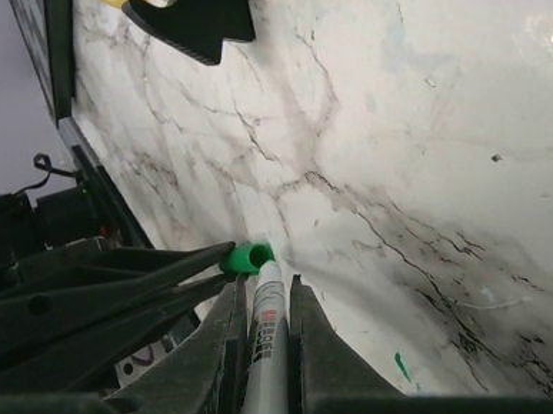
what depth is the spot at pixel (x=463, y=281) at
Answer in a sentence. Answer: The camera sees the spot at pixel (x=463, y=281) at a depth of 124 mm.
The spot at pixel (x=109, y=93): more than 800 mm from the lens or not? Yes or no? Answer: no
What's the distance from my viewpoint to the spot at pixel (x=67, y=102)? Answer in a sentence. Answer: In camera coordinates, the spot at pixel (x=67, y=102) has a depth of 572 mm.
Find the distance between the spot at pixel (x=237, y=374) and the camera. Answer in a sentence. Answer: By my estimate, the spot at pixel (x=237, y=374) is 100 mm from the camera.
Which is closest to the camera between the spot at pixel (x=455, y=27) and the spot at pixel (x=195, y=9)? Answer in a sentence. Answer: Between the spot at pixel (x=455, y=27) and the spot at pixel (x=195, y=9), the one that comes first in depth is the spot at pixel (x=455, y=27).
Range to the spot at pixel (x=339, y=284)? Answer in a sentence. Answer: From the lens, the spot at pixel (x=339, y=284) is about 180 mm away.
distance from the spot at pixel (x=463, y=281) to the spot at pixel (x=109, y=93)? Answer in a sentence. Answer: The estimated distance from the spot at pixel (x=109, y=93) to the spot at pixel (x=463, y=281) is 342 mm.
